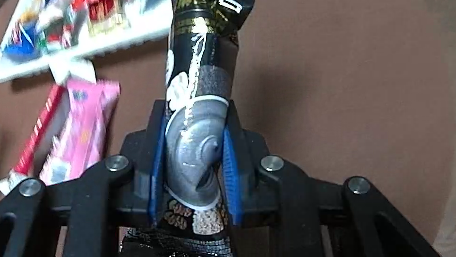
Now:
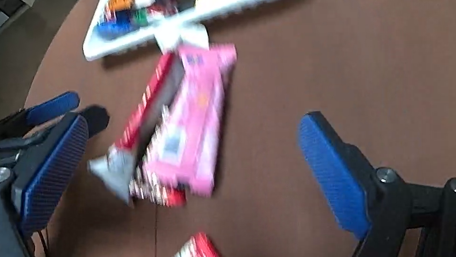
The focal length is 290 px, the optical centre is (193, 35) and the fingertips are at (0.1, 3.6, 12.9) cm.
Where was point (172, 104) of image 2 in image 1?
[60, 137]
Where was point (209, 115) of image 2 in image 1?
[90, 151]
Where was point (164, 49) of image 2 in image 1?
[57, 80]
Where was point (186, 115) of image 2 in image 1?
[70, 150]
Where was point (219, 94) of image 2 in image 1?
[99, 131]
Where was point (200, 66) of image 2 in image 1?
[84, 102]
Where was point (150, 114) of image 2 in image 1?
[41, 144]
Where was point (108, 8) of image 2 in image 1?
[16, 31]
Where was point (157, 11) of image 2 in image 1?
[55, 40]
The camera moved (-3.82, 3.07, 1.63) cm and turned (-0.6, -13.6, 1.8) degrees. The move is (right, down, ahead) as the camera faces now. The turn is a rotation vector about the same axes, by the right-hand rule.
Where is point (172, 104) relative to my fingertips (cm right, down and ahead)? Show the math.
Same point in image 1: (60, 137)
Lens distortion: too large to triangulate
Depth ≈ 22.0 cm
Right of the camera ≈ -1.6 cm
Down from the camera ≈ 5.4 cm
Offset = (right, down, depth) - fingertips = (-1.6, 5.4, 22.0) - (0.1, 3.6, 12.9) = (-1.7, 1.8, 9.1) cm
Between the fingers? no
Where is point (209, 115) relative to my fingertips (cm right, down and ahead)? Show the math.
Same point in image 1: (90, 151)
Lens distortion: too large to triangulate
Depth ≈ 19.0 cm
Right of the camera ≈ 1.1 cm
Down from the camera ≈ 5.4 cm
Offset = (right, down, depth) - fingertips = (1.1, 5.4, 19.0) - (0.1, 3.6, 12.9) = (1.0, 1.8, 6.1) cm
Between the fingers? no
